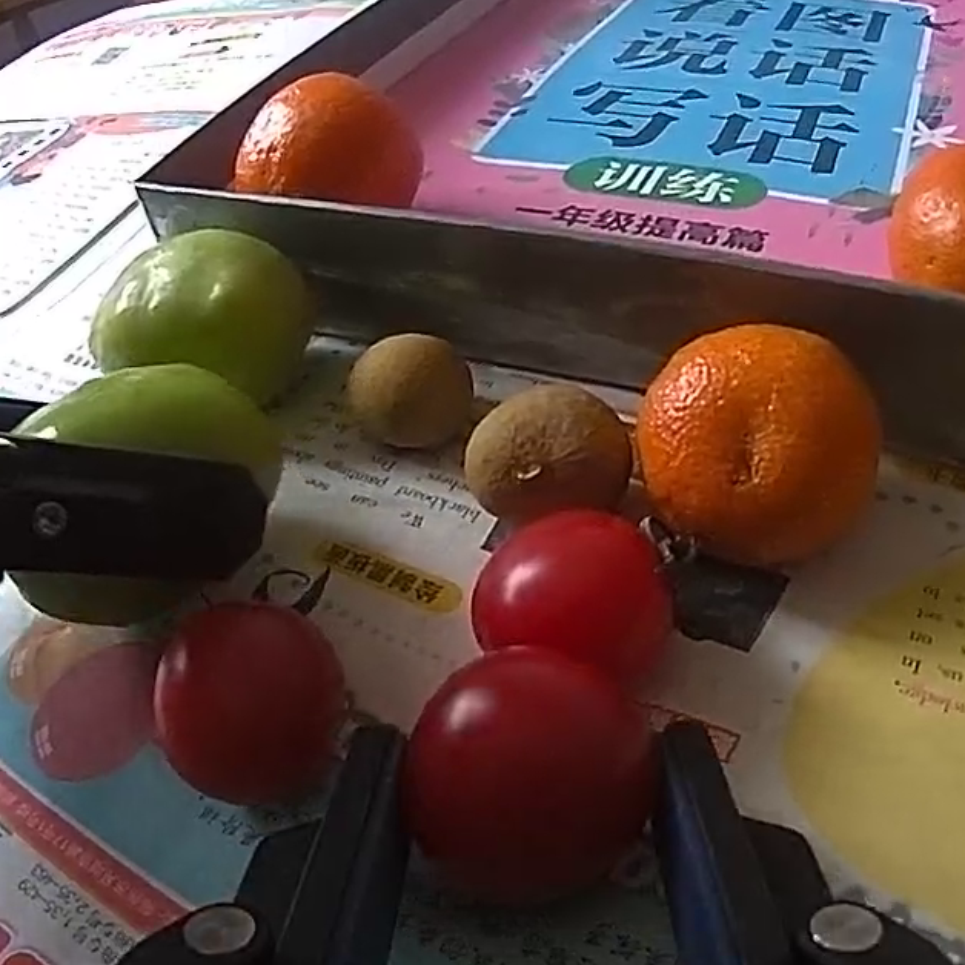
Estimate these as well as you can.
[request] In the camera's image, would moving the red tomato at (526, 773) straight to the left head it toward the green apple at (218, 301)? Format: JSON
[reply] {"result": "yes"}
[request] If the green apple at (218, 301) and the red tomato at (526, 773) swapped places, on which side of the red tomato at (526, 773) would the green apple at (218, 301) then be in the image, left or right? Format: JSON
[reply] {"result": "right"}
